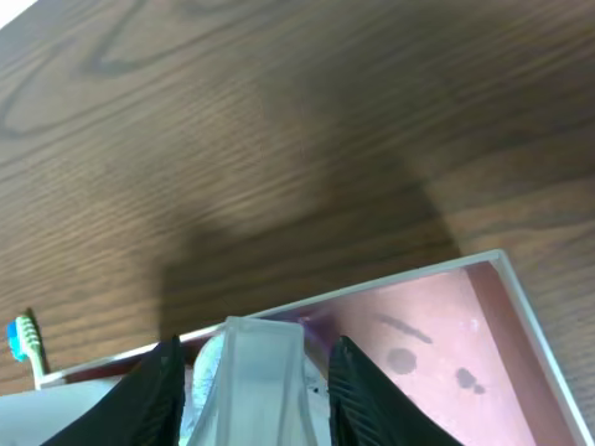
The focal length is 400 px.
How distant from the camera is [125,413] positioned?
5.8 cm

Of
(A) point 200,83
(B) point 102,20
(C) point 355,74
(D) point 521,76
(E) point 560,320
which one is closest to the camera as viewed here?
(E) point 560,320

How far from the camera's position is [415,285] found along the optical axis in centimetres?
21.4

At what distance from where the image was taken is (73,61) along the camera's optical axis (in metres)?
0.31

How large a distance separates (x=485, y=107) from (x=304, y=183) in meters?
0.10

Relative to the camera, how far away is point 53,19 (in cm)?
32.7

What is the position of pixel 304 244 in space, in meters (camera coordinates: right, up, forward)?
(0.003, -0.013, 0.236)

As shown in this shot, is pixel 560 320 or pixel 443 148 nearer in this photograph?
pixel 560 320

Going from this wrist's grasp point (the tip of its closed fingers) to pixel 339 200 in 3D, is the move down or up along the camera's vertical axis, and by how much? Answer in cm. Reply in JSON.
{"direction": "up", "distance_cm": 4.8}

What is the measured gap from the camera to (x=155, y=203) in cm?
26.9

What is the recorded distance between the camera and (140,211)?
27.1 cm

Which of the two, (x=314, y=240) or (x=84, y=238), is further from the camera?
(x=84, y=238)

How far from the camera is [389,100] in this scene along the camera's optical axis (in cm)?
23.6

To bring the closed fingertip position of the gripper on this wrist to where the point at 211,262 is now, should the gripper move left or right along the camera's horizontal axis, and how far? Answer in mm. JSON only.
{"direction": "left", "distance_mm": 45}

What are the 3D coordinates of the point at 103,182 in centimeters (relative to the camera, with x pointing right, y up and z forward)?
(-14.4, 3.0, 28.4)

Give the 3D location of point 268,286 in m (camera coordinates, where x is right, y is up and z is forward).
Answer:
(-0.018, -0.038, 0.238)

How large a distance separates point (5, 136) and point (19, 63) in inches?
2.68

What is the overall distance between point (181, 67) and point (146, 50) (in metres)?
0.04

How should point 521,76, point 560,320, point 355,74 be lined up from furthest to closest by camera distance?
1. point 355,74
2. point 521,76
3. point 560,320

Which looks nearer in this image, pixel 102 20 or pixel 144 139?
pixel 144 139

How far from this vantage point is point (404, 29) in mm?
241

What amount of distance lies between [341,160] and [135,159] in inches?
5.83

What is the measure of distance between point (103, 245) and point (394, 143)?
0.21m

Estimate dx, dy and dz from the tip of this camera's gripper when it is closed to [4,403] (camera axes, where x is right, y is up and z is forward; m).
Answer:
(-0.079, -0.020, 0.018)

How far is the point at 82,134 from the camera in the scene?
297 mm

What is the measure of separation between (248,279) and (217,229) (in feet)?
0.13

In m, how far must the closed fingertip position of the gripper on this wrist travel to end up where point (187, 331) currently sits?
0.17
